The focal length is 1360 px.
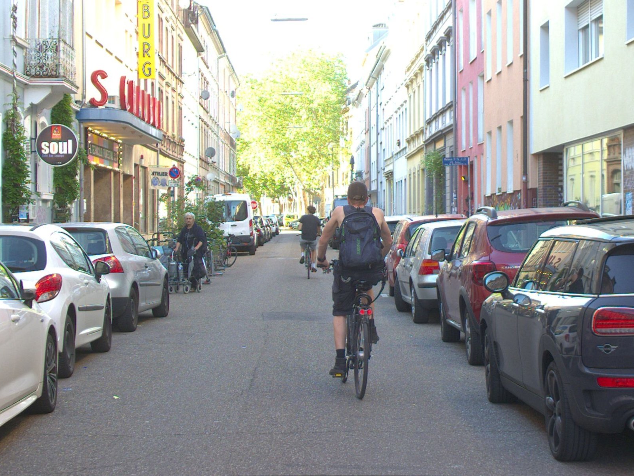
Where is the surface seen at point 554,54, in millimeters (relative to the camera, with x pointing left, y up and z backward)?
(-5318, 4058, -30256)

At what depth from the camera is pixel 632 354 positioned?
777 centimetres

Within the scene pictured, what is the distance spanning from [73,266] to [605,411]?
674cm

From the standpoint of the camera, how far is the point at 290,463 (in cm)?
826

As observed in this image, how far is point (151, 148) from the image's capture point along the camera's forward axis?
53.1 metres

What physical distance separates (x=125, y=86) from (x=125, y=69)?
0.57 m

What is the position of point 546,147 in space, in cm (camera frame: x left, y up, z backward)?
(-525, 205, -3099)

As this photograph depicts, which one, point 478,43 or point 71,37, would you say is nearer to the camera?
point 71,37

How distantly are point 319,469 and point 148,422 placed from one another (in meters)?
2.29

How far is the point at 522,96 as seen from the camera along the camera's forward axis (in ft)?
114

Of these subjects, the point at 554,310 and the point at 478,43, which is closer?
the point at 554,310

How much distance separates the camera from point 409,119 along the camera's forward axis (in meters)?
76.5

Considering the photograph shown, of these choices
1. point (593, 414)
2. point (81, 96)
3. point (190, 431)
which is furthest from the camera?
point (81, 96)

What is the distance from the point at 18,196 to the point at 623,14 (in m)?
13.3

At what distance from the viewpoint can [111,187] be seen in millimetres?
44904

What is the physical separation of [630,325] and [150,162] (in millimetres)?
46560

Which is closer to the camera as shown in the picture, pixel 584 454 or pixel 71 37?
pixel 584 454

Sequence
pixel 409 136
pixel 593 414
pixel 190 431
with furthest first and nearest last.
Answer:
1. pixel 409 136
2. pixel 190 431
3. pixel 593 414

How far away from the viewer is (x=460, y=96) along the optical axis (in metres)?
51.1

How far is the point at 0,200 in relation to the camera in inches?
1128

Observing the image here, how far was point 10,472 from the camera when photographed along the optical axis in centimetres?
816

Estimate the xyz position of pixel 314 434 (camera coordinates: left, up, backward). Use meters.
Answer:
(0.01, -1.35, -9.43)

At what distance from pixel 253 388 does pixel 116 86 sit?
3211cm
